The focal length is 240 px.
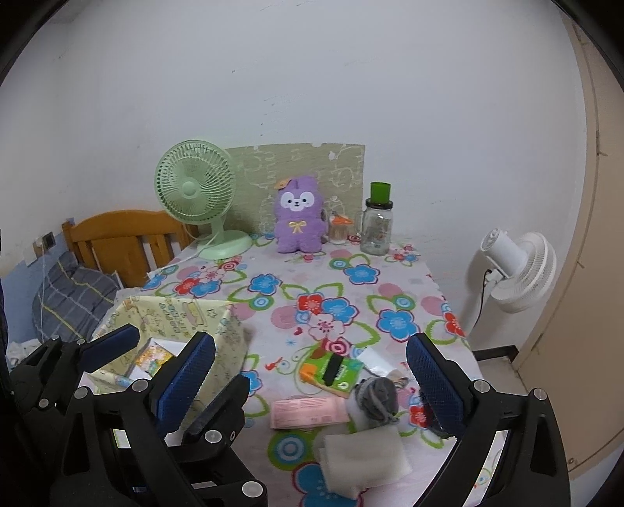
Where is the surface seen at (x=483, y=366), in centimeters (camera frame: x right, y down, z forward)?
(97.2, 55.9, 100.7)

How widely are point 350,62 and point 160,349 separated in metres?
0.805

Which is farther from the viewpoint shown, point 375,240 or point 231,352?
point 375,240

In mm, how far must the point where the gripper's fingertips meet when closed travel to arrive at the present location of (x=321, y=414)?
187

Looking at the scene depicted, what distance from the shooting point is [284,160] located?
0.660 metres

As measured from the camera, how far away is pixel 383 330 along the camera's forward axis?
38.6 cm

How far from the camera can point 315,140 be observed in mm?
623

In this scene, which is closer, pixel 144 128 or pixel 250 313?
pixel 250 313

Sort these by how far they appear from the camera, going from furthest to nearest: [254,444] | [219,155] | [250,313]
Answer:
[219,155], [250,313], [254,444]

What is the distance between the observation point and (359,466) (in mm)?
177

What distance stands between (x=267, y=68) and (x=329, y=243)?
569 millimetres

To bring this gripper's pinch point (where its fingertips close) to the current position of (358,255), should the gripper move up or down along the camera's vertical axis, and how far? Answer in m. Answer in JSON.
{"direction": "up", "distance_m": 0.067}

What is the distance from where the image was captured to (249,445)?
219 millimetres

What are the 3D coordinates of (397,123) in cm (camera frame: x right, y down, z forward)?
(25.3, -41.6, 57.1)

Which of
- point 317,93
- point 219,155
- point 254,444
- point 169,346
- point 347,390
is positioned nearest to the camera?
point 254,444

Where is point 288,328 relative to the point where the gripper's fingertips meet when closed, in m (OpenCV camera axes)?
(-0.038, 0.068, 0.267)

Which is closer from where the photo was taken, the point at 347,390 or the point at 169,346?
the point at 347,390

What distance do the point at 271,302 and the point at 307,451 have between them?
295mm

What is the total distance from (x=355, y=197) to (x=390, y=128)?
0.792 ft

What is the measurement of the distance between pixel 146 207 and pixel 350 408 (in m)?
0.928

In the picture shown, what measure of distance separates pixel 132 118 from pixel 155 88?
148 mm

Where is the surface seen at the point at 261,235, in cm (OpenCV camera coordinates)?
(-15.6, -10.0, 75.8)

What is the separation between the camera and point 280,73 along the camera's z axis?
1.715ft

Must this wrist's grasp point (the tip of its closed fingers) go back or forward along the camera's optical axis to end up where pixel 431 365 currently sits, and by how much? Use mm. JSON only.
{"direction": "back", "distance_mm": 47}

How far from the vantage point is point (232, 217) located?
2.498 ft

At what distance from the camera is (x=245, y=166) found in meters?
0.675

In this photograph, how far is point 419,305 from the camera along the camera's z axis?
0.436 meters
